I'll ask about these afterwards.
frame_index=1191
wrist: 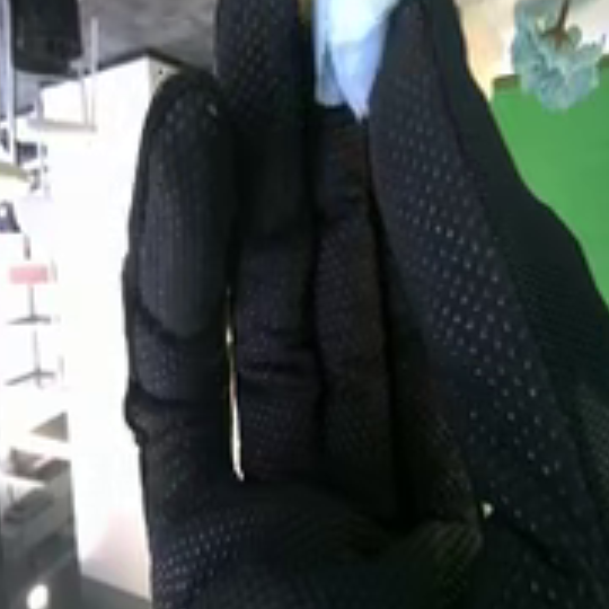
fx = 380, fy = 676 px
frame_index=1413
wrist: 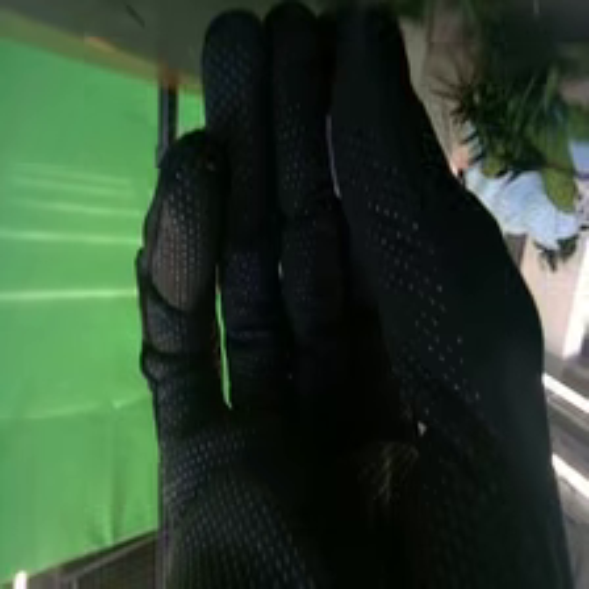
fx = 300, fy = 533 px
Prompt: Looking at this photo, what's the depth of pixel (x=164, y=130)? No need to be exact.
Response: About 14 in from the camera.

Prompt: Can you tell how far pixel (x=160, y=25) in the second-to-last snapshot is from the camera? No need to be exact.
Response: It's 103 in away.

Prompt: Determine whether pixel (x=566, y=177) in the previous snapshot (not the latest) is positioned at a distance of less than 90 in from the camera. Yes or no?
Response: yes

